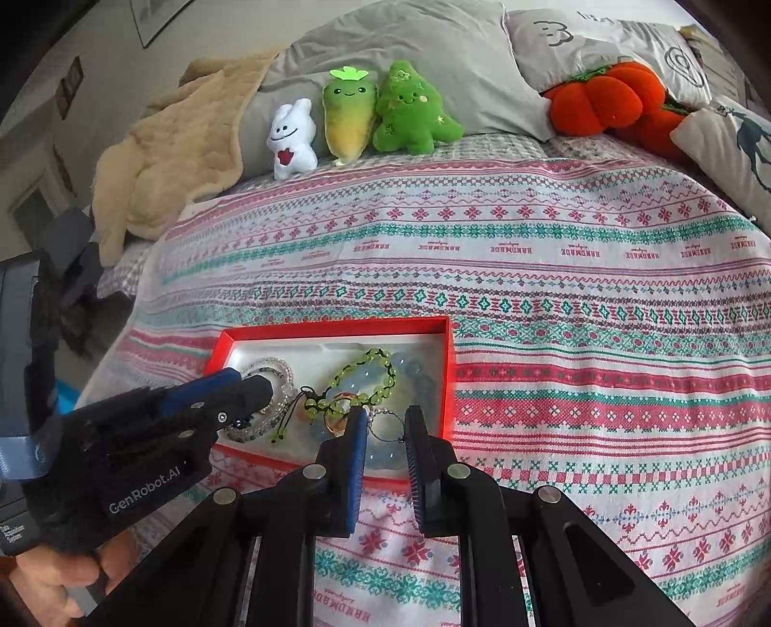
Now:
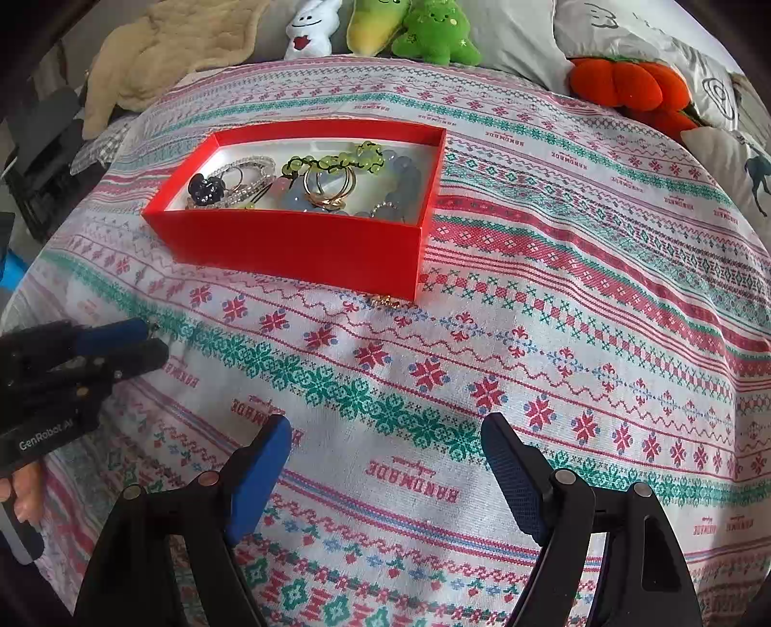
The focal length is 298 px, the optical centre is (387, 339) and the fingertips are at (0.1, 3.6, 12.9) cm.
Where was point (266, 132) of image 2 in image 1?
[276, 330]
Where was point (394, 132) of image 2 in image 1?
[398, 327]
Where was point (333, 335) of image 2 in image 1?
[383, 540]
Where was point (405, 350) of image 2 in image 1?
[443, 545]
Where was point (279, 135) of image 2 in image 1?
[288, 334]
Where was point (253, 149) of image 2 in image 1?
[268, 347]
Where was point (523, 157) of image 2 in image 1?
[534, 269]
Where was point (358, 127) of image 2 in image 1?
[362, 326]
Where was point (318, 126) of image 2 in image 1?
[323, 326]
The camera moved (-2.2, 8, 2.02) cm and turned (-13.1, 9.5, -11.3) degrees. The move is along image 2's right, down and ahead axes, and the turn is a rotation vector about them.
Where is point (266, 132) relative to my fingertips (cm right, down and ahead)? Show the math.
Match in image 1: (276, 330)
Lens distortion: too large to triangulate
Depth: about 16.4 cm
Right of the camera: about -8.7 cm
Down from the camera: about -14.9 cm
From the fingertips = (right, down, depth) - fingertips = (-8.7, -14.9, 16.4) - (0.1, 3.6, 12.9) = (-8.8, -18.5, 3.5) cm
Between the fingers? no
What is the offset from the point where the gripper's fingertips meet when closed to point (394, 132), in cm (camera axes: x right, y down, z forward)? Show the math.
Match in image 1: (398, 327)
Lens distortion: too large to triangulate
Depth: about 15.2 cm
Right of the camera: about 0.5 cm
Down from the camera: about -12.8 cm
From the fingertips = (right, down, depth) - fingertips = (0.5, -12.8, 15.2) - (0.1, 3.6, 12.9) = (0.4, -16.4, 2.3) cm
Between the fingers? no
